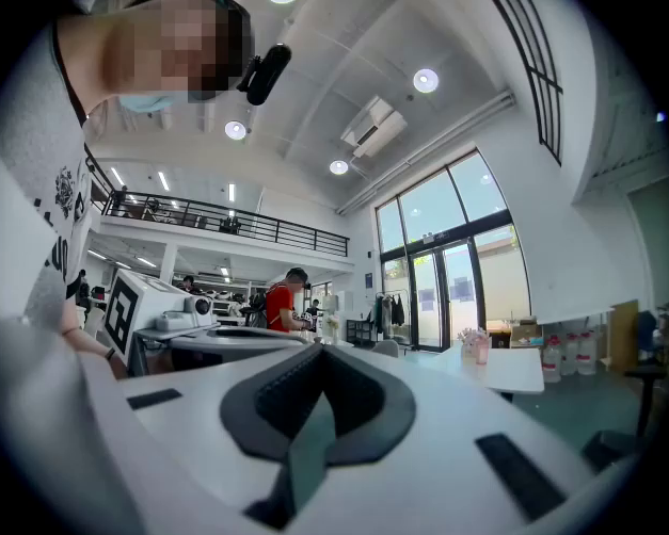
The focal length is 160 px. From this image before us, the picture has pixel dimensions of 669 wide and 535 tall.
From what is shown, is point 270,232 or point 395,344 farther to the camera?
point 270,232

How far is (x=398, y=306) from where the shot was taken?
154.04 inches

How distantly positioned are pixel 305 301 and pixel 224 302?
395.8 cm

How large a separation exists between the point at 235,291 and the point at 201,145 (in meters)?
4.380

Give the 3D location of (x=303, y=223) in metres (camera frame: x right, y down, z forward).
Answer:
(-0.966, -1.392, 4.869)

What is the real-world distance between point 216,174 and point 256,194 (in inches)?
56.62

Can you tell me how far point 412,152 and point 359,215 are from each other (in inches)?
102.23

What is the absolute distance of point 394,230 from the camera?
4.568 metres

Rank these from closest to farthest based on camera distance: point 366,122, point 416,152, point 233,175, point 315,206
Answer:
1. point 366,122
2. point 416,152
3. point 233,175
4. point 315,206

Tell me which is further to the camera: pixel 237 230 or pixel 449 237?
pixel 237 230

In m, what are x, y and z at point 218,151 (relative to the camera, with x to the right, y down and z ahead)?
(-3.291, -3.332, 3.332)

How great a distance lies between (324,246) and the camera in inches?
203.56

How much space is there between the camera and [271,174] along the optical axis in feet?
14.192

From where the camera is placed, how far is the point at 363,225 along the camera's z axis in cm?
520.5

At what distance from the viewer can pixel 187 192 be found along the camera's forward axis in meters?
3.960

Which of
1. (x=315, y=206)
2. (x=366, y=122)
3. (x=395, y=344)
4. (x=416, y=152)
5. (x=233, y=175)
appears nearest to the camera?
(x=395, y=344)

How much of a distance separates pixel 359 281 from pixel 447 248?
2.756m

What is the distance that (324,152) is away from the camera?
13.585 ft

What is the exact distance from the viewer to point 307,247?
485.0 cm

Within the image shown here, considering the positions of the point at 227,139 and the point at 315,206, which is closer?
the point at 227,139

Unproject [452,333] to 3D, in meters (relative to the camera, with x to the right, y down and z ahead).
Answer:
(2.630, 1.447, 2.979)

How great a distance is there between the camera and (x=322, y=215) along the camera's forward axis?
5346 millimetres

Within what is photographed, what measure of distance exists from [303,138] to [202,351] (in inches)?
201.72
